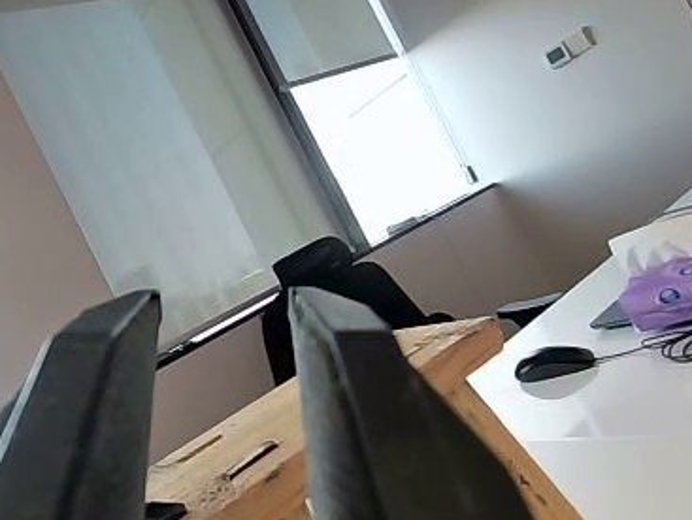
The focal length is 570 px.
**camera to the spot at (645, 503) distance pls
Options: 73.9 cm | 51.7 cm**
51.7 cm

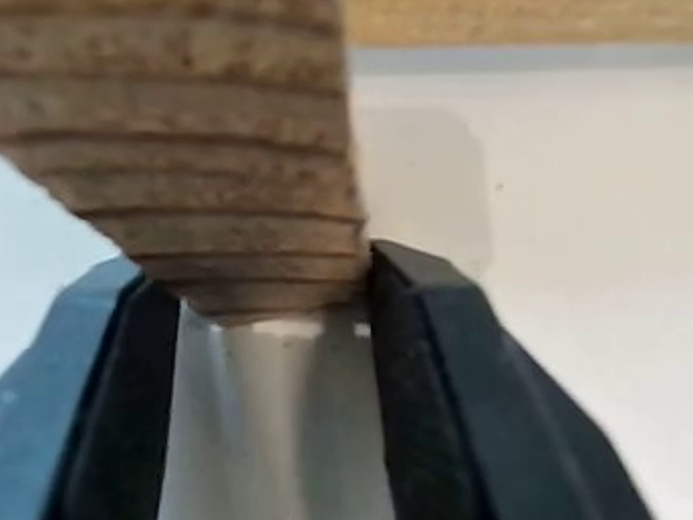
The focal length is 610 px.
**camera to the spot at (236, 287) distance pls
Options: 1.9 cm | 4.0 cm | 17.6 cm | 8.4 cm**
8.4 cm

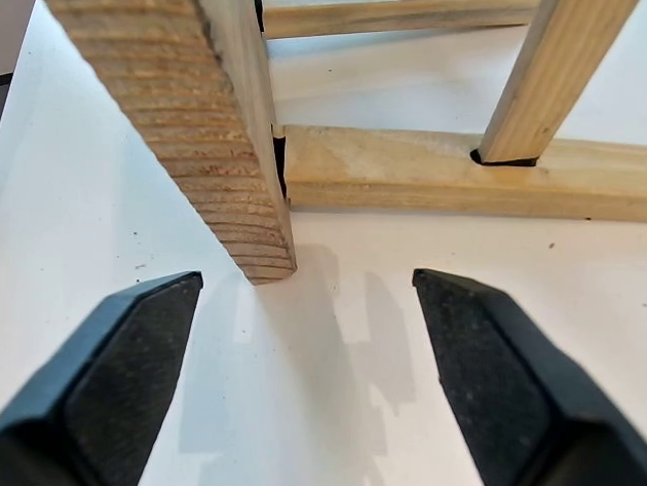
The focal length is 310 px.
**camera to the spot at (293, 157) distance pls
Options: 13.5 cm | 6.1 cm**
13.5 cm

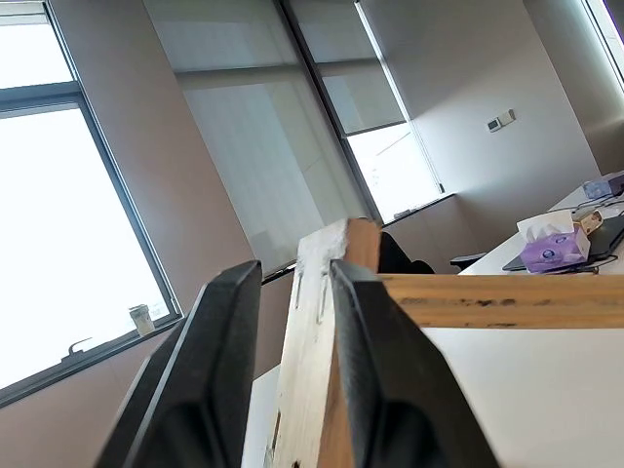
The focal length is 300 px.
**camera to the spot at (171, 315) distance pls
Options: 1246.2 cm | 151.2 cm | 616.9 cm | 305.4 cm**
151.2 cm

